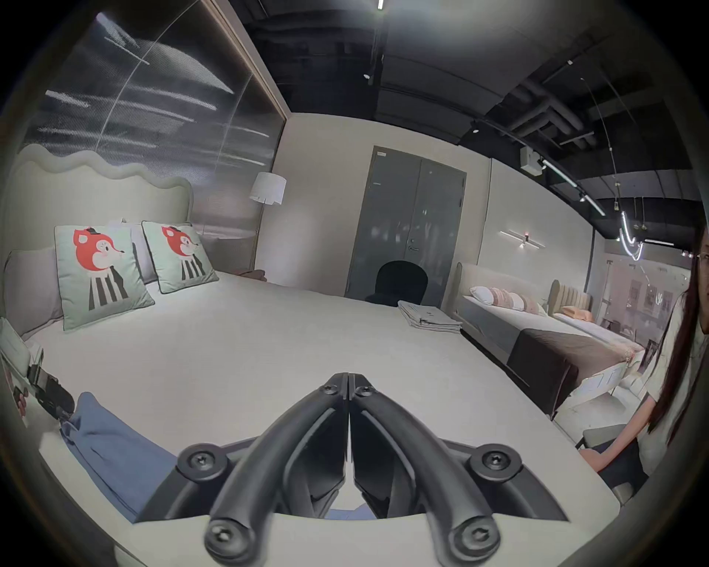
[request] Camera-to-pixel x=332, y=136 range?
A. 4.4m
B. 2.5m
C. 7.7m
[reply] B. 2.5m
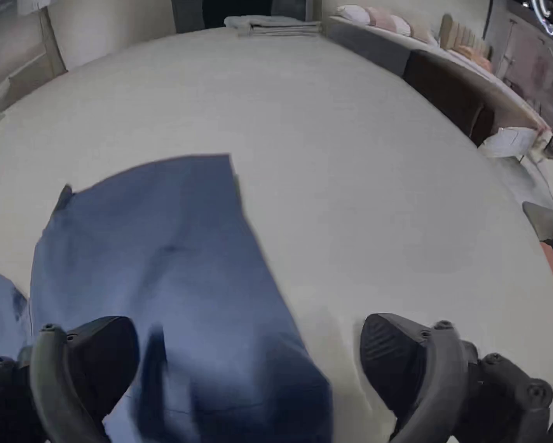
[request] Camera-to-pixel x=394, y=61 range?
A. 2.0m
B. 1.2m
[reply] B. 1.2m
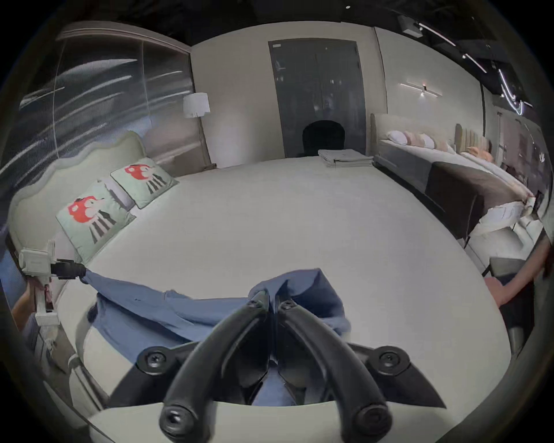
[request] Camera-to-pixel x=325, y=188 range?
A. 0.6m
B. 1.0m
C. 0.4m
D. 0.3m
[reply] A. 0.6m
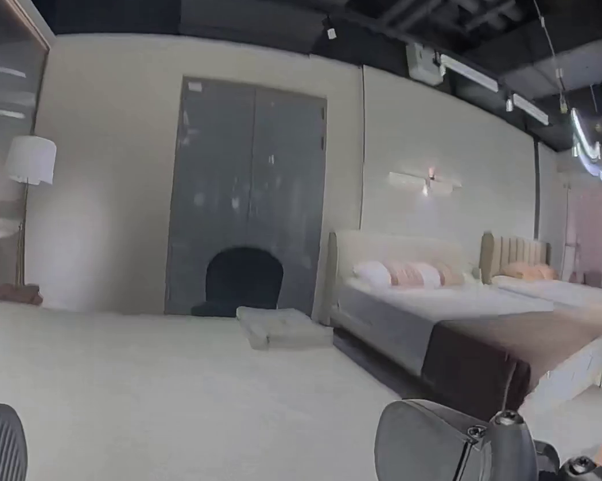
[request] Camera-to-pixel x=427, y=333 range?
A. 1.9m
B. 0.9m
C. 3.9m
D. 0.4m
[reply] A. 1.9m
